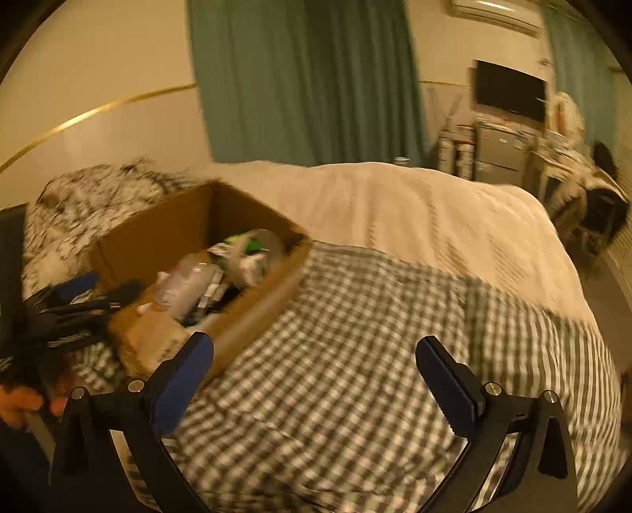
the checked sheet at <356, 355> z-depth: 11.9 in.
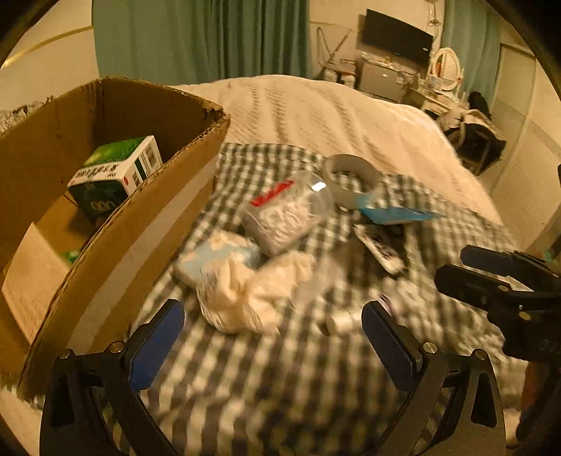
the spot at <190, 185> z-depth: 6.7 in.
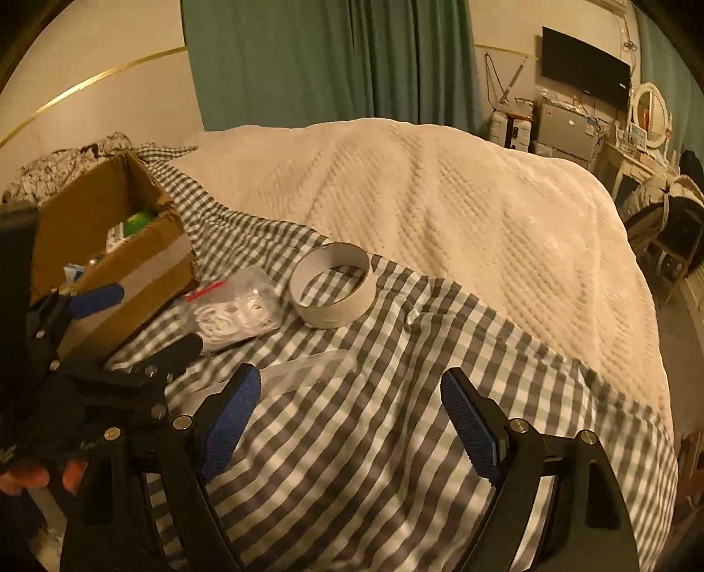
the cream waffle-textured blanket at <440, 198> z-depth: 12.4 in.
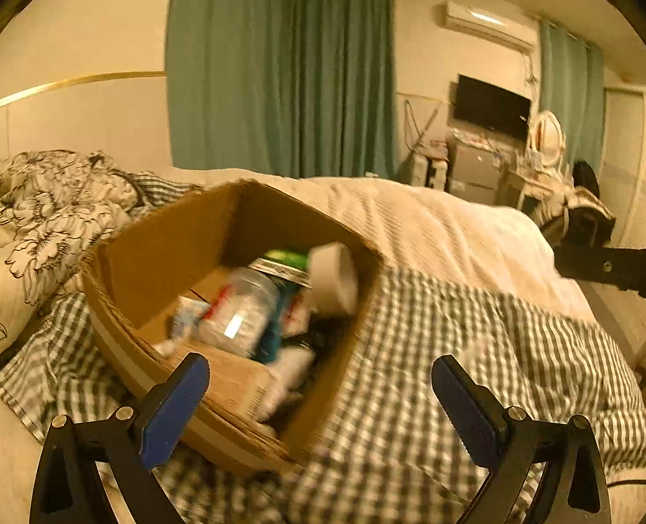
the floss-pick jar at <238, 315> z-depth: 9.8 in.
